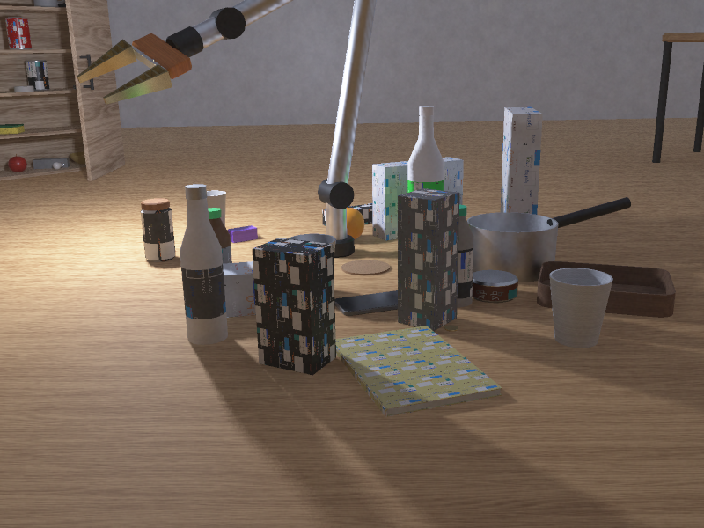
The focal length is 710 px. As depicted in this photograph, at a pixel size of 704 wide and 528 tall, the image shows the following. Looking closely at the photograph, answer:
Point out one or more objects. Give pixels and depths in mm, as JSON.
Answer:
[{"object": "box", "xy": [428, 257], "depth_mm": 1048}, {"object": "coaster", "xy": [365, 267], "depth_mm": 1391}, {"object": "block", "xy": [243, 234], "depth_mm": 1621}, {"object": "book", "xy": [413, 370], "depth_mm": 919}]

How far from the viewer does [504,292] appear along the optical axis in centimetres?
118.5

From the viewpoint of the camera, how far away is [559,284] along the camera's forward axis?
38.88 inches

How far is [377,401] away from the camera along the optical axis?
0.84 m

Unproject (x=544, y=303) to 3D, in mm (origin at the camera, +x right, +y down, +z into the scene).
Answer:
(318, 65, 1168)

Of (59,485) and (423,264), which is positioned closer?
(59,485)

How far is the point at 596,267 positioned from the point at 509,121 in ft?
1.31

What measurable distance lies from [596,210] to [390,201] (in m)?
0.44

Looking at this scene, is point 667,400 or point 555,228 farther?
point 555,228

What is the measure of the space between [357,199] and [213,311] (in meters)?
1.10

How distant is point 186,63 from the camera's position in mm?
1253

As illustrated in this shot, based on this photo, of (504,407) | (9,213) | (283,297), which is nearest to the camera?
(504,407)

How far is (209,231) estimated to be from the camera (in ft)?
3.33

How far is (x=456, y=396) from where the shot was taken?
84.8 cm

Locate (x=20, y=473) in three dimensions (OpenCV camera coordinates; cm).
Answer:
(-34.0, 21.5, 72.5)

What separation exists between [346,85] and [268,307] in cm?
63.8

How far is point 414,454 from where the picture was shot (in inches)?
29.36

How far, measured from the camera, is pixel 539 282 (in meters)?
1.17
